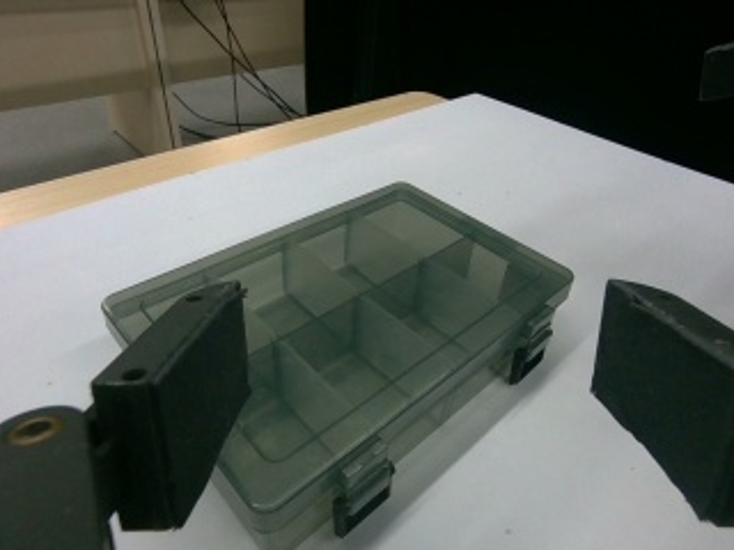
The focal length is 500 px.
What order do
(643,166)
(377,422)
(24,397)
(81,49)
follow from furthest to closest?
1. (81,49)
2. (643,166)
3. (24,397)
4. (377,422)

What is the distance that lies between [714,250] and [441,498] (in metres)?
0.315

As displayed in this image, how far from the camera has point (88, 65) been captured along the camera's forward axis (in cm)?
146.7

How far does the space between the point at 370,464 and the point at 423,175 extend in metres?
0.317

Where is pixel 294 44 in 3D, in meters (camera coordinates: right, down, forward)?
(-0.257, -0.825, 1.785)

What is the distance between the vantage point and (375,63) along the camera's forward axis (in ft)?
4.667

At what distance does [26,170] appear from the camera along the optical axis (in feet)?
5.892

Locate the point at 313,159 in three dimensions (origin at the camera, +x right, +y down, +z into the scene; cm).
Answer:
(-4.9, -10.7, 46.2)

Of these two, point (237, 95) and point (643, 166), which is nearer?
point (643, 166)

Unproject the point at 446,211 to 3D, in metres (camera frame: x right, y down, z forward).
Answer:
(0.050, -0.040, 0.314)

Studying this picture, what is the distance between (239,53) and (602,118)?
1.210 meters

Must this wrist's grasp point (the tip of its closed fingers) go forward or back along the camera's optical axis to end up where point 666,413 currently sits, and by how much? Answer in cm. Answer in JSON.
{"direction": "back", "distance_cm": 3.6}

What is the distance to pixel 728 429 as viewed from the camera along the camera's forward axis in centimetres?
6.4

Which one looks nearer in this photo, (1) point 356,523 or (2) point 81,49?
(1) point 356,523

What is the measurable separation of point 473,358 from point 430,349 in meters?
0.019

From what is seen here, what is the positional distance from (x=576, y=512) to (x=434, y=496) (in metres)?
0.061

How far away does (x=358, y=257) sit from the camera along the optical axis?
1.048ft

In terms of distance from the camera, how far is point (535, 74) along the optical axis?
1107 millimetres

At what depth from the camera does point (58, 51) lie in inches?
55.30

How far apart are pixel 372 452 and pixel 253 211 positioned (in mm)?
248

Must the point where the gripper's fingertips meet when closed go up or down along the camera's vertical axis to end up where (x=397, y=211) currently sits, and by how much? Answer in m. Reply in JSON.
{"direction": "up", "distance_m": 0.049}

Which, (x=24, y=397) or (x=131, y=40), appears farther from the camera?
(x=131, y=40)

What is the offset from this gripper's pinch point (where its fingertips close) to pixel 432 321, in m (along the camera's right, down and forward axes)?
(0.025, 0.020, 0.175)

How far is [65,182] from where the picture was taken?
44.8 centimetres

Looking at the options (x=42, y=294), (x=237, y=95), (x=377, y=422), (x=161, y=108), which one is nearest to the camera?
(x=377, y=422)

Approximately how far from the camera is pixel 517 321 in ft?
0.765

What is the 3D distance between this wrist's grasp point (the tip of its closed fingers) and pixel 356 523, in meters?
0.122
